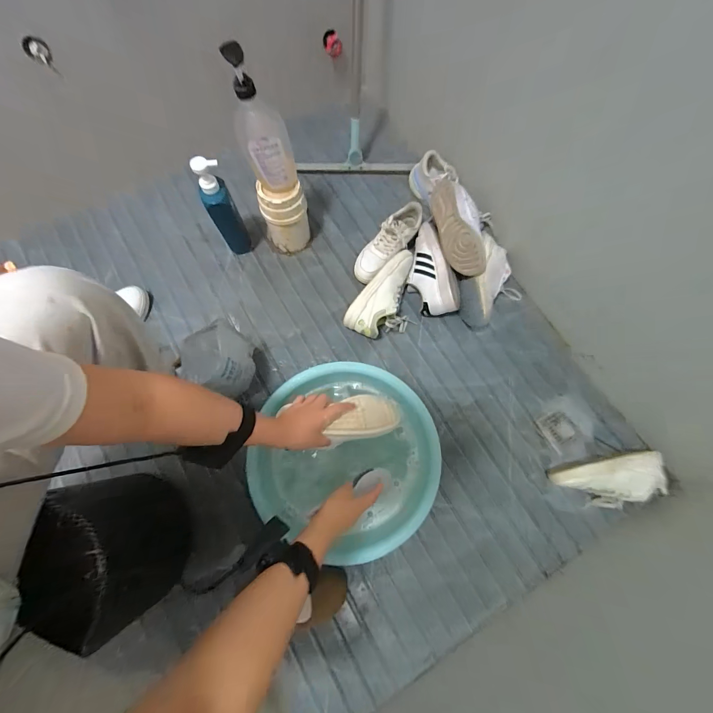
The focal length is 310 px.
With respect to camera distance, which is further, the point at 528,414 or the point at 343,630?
the point at 528,414

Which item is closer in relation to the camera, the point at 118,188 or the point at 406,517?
the point at 406,517

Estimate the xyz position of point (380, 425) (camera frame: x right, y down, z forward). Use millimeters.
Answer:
(47, 135, 611)

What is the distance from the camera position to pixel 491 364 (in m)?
0.827

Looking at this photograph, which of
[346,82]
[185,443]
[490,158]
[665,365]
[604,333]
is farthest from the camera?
[346,82]

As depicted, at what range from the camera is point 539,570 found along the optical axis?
0.680 meters

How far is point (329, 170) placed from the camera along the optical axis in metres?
0.926

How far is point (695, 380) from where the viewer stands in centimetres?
66.2

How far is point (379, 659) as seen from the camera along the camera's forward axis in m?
0.637

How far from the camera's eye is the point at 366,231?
89.2 cm

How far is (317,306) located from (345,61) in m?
0.735

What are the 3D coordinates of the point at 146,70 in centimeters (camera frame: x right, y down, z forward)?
(-44.7, -60.9, 66.2)

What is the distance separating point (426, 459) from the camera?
0.665 meters

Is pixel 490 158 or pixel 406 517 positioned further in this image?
pixel 490 158

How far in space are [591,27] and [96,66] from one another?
997mm

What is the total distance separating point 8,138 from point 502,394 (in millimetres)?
1388

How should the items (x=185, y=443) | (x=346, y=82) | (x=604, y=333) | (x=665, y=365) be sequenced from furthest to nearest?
(x=346, y=82) > (x=604, y=333) > (x=665, y=365) > (x=185, y=443)

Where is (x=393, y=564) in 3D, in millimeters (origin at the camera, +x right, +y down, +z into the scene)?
(82, 462, 692)

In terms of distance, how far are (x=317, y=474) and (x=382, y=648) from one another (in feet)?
1.228

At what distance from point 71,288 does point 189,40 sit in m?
0.568

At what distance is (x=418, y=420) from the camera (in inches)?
26.91

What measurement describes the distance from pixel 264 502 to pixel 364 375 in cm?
32.7

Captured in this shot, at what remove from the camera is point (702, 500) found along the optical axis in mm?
657
